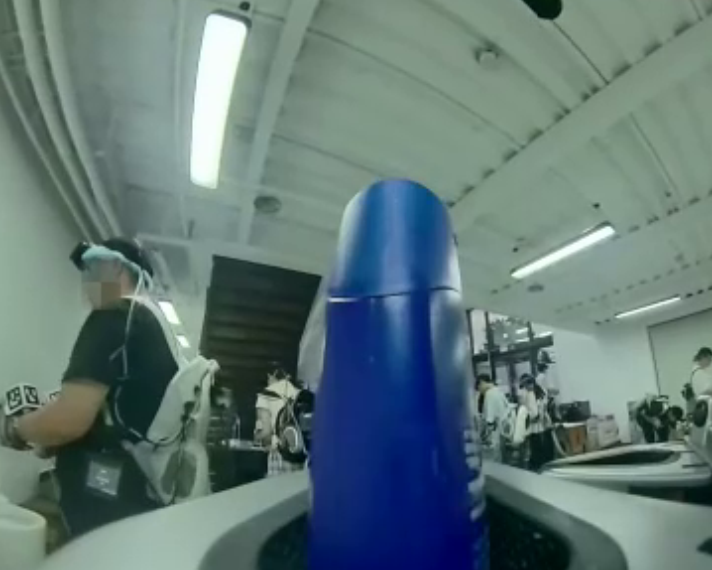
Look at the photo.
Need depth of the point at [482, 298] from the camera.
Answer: around 4.32 m
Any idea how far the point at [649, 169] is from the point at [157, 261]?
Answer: around 5.10 m
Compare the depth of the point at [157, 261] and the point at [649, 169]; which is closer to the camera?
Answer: the point at [649, 169]
